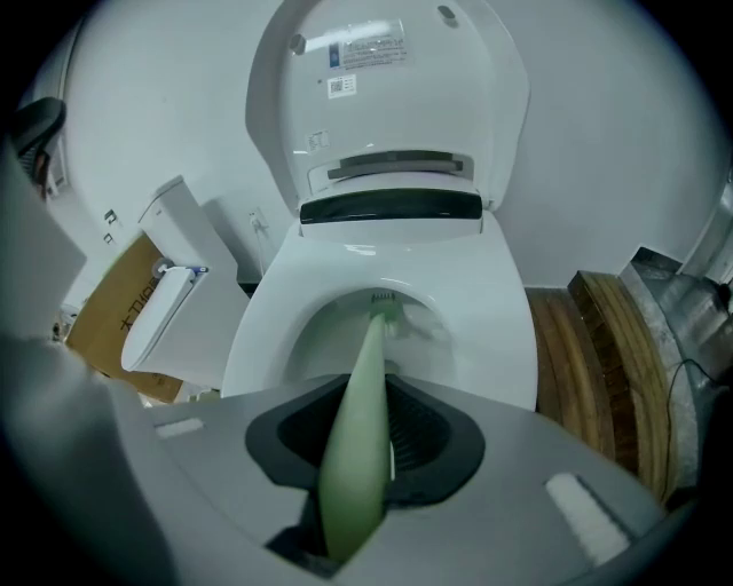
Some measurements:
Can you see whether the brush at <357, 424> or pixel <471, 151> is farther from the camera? pixel <471, 151>
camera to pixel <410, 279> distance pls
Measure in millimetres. 220 millimetres
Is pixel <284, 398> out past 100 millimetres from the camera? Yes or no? no
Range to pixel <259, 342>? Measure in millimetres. 187 millimetres
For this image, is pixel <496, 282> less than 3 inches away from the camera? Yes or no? no
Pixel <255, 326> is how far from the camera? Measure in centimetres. 19.8 centimetres
